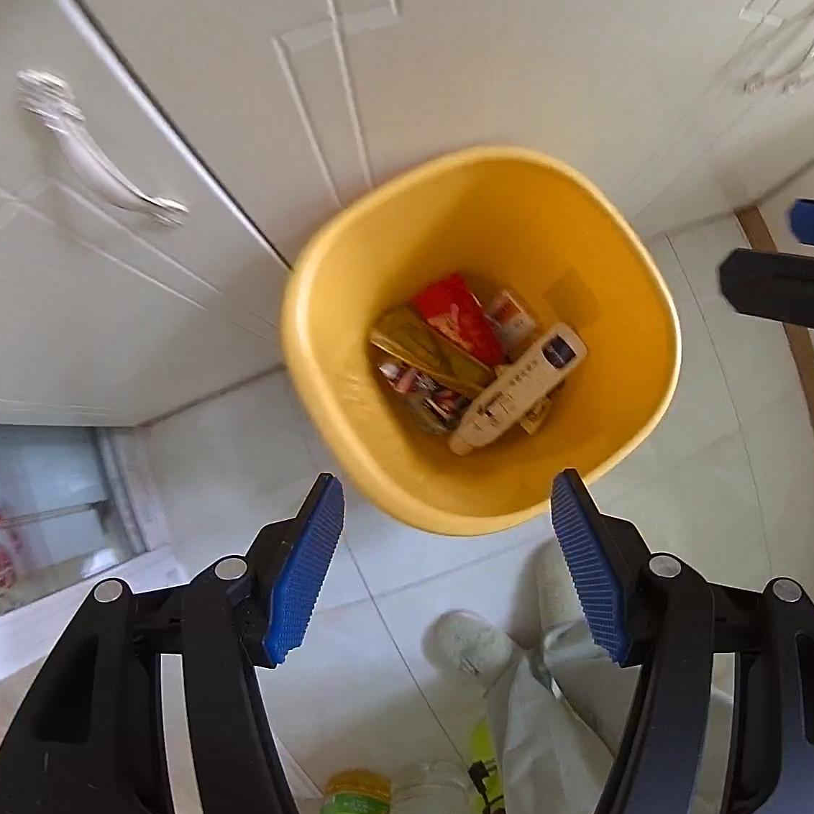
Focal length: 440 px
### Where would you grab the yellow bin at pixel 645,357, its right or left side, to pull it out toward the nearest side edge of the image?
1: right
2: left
1

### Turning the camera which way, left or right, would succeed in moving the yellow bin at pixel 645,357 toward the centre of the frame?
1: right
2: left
1

